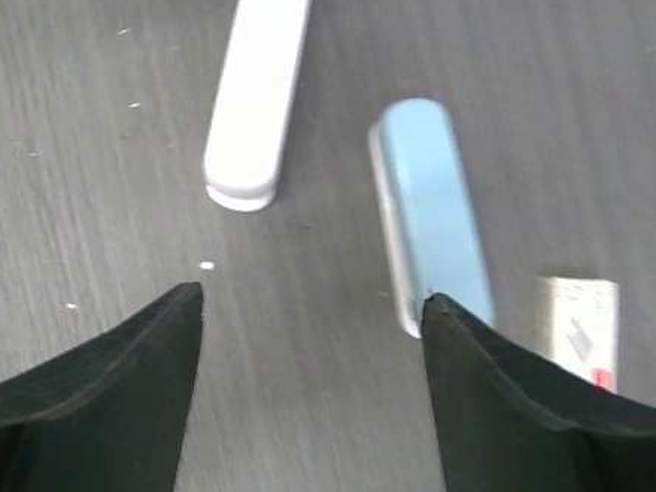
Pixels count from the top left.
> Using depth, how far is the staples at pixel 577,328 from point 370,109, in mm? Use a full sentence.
distance from the staples at pixel 577,328 to point 370,109 is roughly 142 millimeters
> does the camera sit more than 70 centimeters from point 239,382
no
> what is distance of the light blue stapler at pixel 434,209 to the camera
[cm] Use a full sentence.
The distance from the camera to the light blue stapler at pixel 434,209 is 23.7 centimeters.
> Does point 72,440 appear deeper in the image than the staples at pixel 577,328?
no
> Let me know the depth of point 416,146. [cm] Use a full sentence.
The distance from the camera to point 416,146 is 24.1 centimeters.
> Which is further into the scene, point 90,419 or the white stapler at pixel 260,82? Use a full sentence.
Given point 90,419 and the white stapler at pixel 260,82, the farther one from the lens is the white stapler at pixel 260,82.
